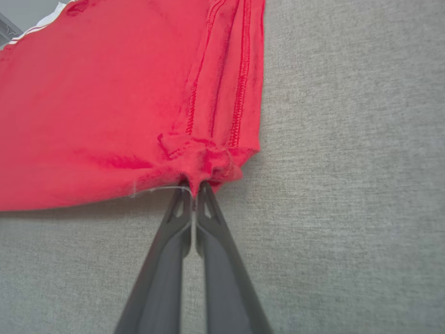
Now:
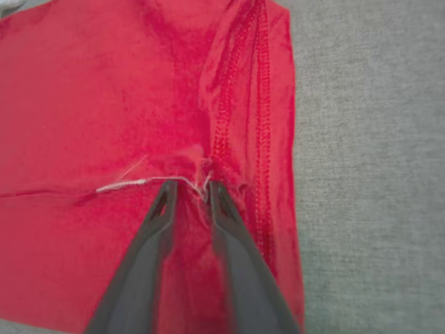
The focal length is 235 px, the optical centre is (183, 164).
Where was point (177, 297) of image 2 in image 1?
[194, 99]
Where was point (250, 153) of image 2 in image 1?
[239, 26]
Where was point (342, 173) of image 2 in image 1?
[292, 30]
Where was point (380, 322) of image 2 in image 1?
[313, 92]
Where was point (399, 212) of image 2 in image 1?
[324, 40]
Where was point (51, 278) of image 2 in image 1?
[115, 114]
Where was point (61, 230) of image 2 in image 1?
[122, 90]
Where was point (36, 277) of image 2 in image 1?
[105, 117]
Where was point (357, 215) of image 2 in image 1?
[300, 46]
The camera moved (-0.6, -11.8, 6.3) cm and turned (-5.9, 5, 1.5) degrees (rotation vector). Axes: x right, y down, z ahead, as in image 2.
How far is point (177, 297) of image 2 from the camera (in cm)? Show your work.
Same point in image 1: (194, 99)
Lens distortion: small
Without the rotation = (194, 99) rotated by (5.9, -5, -1.5) degrees = (171, 72)
Disparity in y = 72 - 297 = -225 px
Pixels from centre = 72 - 164 = -92 px
Depth = (focal length * move down - pixels from centre * move ahead) / disparity = (235 * (-11.8) - (-92) * 6.3) / (-225) = (-2773 - (-579.6)) / (-225) = -2193.4 / (-225) = 9.7 cm
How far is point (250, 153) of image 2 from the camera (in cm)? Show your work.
Same point in image 1: (239, 26)
Lens distortion: small
Without the rotation = (239, 26) rotated by (5.9, -5, -1.5) degrees = (217, -7)
Disparity in y = -7 - 153 = -160 px
Pixels from centre = -7 - 164 = -171 px
Depth = (focal length * move down - pixels from centre * move ahead) / disparity = (235 * (-11.8) - (-171) * 6.3) / (-160) = (-2773 - (-1077.3)) / (-160) = -1695.7 / (-160) = 10.6 cm
